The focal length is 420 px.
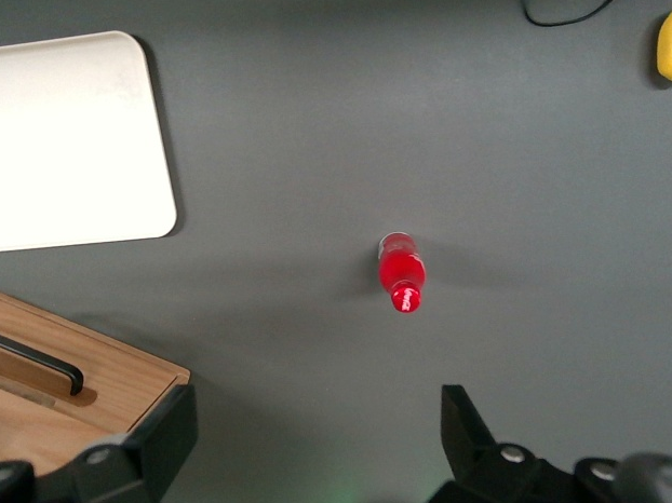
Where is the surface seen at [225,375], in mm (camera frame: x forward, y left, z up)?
(654, 174, -194)

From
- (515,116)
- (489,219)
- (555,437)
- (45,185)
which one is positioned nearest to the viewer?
(515,116)

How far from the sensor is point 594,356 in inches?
23.55

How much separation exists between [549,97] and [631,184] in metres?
0.159

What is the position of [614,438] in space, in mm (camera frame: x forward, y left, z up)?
(629, -427, -288)

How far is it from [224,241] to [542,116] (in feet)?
1.501

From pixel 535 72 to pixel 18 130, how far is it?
2.285 feet

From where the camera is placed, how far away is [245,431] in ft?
2.225

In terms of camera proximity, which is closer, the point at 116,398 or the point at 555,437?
the point at 116,398

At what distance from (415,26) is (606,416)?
2.045ft

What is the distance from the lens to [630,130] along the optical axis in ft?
1.699

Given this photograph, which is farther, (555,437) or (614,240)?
(555,437)

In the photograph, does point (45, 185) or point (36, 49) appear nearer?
point (36, 49)

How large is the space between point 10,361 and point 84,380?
9.3 centimetres

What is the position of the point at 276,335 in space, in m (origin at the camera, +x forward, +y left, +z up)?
(0.629, 0.090, -0.126)

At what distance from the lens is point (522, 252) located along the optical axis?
0.568 metres

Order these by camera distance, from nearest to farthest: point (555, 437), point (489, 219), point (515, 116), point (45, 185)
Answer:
point (515, 116)
point (489, 219)
point (45, 185)
point (555, 437)

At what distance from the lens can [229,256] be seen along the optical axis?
60.3 cm

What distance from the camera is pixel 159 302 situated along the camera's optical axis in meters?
0.632

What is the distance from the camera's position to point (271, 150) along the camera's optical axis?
560mm

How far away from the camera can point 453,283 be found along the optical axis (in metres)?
0.587

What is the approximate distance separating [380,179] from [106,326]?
48.0 cm

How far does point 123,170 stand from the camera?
1.909 ft
